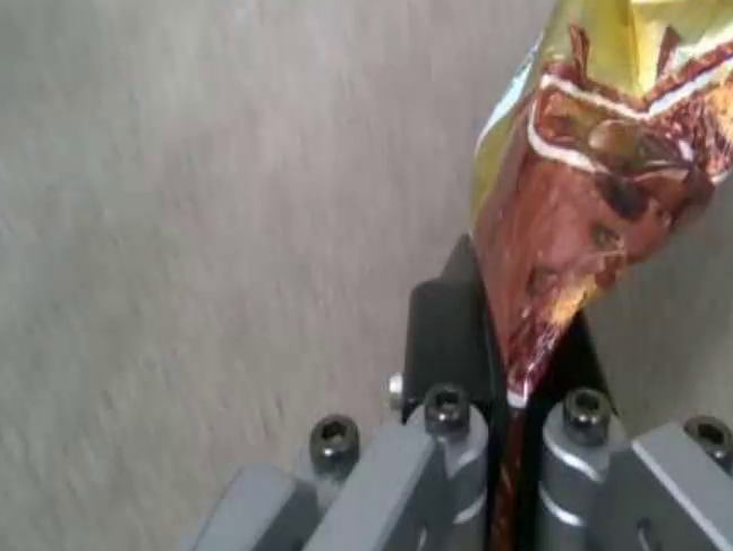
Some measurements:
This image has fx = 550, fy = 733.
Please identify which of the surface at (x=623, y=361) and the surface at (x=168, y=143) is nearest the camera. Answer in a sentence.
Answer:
Checking the surface at (x=623, y=361) against the surface at (x=168, y=143), the one with less depth is the surface at (x=623, y=361).
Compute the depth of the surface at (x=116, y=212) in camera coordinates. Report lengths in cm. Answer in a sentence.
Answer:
Measured from the camera, the surface at (x=116, y=212) is 18.5 cm away.
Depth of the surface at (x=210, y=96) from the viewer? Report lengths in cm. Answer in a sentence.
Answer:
Measured from the camera, the surface at (x=210, y=96) is 18.8 cm away.
